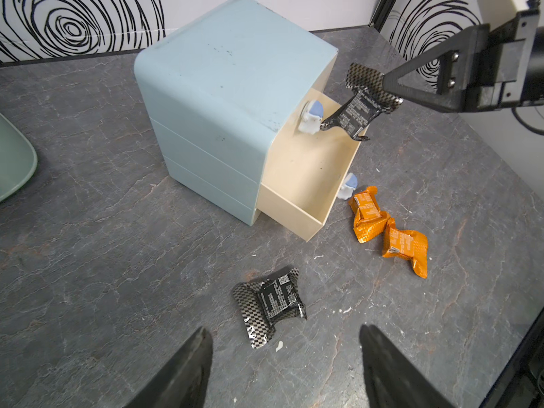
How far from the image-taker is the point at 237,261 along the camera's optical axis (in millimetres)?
298

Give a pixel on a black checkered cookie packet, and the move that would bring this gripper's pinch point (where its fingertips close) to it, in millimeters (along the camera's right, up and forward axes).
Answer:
(358, 107), offset (95, 155, 165)

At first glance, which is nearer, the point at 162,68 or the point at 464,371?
the point at 162,68

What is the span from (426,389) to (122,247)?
0.314 metres

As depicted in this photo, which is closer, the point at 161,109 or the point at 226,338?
the point at 161,109

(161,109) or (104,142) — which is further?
(104,142)

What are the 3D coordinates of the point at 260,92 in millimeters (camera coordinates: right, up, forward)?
(-9, 90, 200)

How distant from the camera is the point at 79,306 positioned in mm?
251

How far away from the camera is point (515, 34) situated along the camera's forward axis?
0.168m

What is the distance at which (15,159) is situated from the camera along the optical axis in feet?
0.869

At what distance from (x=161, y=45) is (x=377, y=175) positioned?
0.364m

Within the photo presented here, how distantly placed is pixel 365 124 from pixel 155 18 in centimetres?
45.3

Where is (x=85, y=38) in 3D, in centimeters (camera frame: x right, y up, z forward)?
(-32.6, 27.2, 42.4)

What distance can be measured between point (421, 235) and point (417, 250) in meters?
0.030

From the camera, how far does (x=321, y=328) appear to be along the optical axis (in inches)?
10.99

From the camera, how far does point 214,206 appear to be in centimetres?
32.5

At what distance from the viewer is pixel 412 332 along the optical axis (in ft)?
0.969

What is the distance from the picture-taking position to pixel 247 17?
24.6 centimetres

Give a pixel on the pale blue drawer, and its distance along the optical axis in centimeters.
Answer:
(223, 99), 18.7 centimeters
